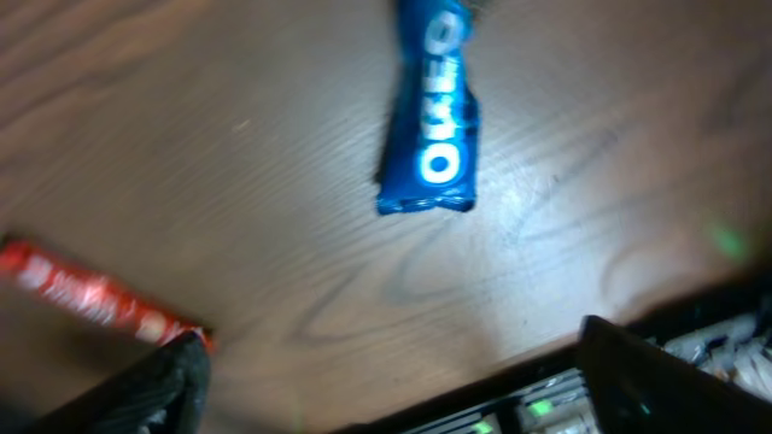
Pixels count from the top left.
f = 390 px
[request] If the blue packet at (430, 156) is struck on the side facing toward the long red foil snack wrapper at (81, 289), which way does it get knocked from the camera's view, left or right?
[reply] Right.
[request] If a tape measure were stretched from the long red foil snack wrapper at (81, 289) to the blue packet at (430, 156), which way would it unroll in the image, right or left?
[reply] Right.
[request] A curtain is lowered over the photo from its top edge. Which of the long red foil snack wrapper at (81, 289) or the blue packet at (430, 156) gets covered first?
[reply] The blue packet.
